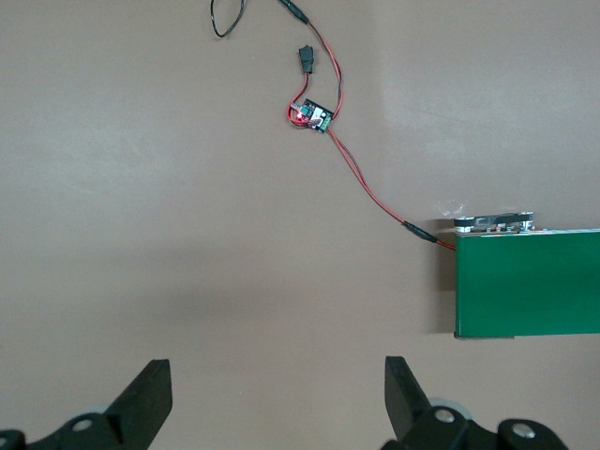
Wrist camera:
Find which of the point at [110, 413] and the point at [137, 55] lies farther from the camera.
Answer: The point at [137, 55] is more distant.
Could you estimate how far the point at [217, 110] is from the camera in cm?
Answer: Around 56.6 centimetres.
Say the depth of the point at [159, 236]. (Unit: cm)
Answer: I'd say 59.7 centimetres.
